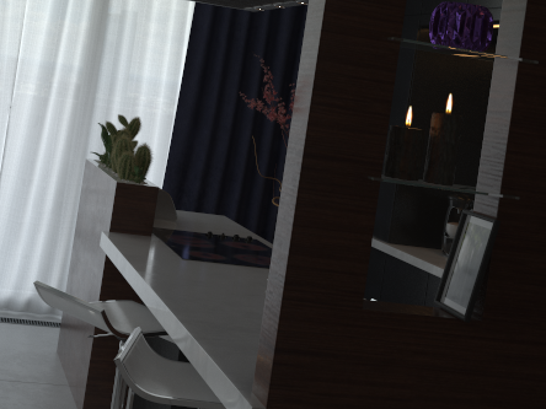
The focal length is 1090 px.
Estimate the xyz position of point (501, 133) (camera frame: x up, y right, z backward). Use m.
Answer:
(0.16, 0.49, -2.39)

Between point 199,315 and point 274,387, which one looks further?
point 199,315

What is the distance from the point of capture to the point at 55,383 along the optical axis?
16.1 ft

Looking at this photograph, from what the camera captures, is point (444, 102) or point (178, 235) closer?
point (444, 102)

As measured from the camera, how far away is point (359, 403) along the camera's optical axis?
2.34 meters

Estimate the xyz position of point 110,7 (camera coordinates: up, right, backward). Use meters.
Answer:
(1.11, -0.92, -6.04)

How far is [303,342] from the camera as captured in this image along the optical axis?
7.49ft

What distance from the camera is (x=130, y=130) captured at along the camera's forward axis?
4912 mm

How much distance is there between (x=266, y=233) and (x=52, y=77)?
5.05ft

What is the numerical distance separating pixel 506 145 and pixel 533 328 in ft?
1.32

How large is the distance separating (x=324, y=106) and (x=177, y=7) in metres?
4.07

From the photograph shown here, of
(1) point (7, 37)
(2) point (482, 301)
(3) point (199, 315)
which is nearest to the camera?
(2) point (482, 301)

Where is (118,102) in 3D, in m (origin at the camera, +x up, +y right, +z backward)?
(0.58, -0.88, -6.14)

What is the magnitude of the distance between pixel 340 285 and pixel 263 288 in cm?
140

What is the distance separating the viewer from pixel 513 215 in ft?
7.82

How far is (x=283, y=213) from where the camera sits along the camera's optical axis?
2.31 metres

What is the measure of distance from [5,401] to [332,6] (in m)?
2.91

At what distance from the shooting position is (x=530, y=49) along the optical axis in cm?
235

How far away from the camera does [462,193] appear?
563cm

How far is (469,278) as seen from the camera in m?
2.40

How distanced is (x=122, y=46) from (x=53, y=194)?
3.04 ft

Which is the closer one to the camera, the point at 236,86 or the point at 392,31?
the point at 392,31

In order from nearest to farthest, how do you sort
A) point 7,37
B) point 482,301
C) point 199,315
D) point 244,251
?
point 482,301 < point 199,315 < point 244,251 < point 7,37
